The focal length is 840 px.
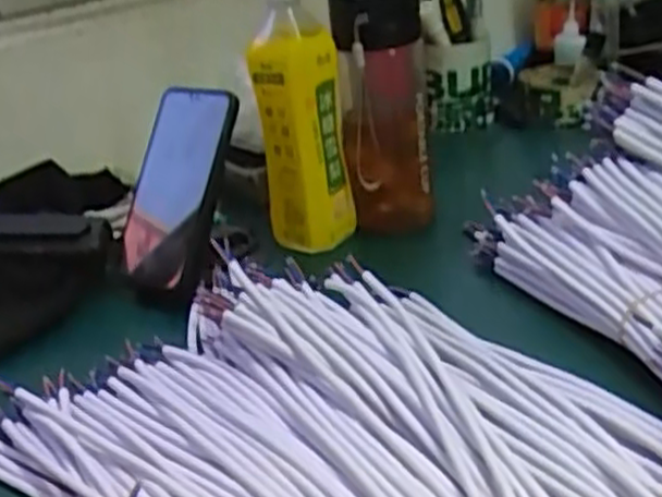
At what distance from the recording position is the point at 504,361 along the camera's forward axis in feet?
1.653

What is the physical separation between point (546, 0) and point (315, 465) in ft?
2.513

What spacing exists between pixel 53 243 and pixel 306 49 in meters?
0.248

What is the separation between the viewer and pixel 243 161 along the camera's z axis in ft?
2.486

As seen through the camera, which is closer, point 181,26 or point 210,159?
point 210,159

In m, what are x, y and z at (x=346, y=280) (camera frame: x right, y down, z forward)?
(0.011, 0.022, 0.574)

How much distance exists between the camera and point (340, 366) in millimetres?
476

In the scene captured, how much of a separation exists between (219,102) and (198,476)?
1.017 feet

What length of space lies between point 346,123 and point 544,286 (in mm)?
213

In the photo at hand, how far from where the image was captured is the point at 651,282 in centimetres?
52.0

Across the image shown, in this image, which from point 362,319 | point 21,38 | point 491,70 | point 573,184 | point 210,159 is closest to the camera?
point 362,319

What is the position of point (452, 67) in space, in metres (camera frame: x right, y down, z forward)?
(0.125, -0.186, 0.866)

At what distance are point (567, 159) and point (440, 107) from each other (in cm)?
32.3

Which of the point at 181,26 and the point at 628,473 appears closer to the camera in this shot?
the point at 628,473

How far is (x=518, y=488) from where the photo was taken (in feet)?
1.328

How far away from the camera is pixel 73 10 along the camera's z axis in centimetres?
76.3

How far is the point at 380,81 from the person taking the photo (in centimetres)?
68.1

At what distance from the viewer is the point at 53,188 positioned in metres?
0.711

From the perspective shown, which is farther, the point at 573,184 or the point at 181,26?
the point at 181,26

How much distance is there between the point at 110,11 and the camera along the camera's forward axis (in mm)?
763

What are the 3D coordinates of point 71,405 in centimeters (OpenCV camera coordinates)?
(-15.6, 9.4, 50.2)

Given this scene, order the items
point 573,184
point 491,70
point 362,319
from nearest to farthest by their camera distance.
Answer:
point 362,319, point 573,184, point 491,70

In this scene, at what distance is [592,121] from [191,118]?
30.3cm
